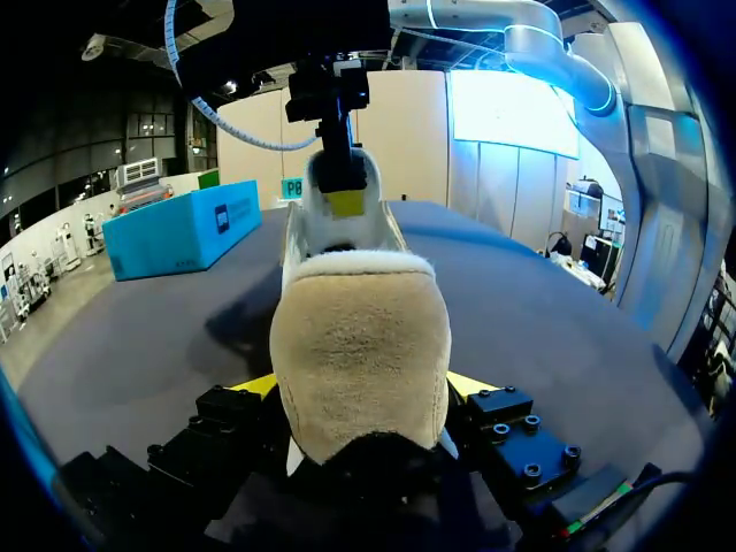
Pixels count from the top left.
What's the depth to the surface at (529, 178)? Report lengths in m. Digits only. 1.91
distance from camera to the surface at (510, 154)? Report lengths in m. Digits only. 1.84
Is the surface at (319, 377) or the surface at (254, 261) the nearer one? surface at (319, 377)
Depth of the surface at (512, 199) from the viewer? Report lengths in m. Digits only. 2.05
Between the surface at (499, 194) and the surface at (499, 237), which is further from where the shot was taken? surface at (499, 194)
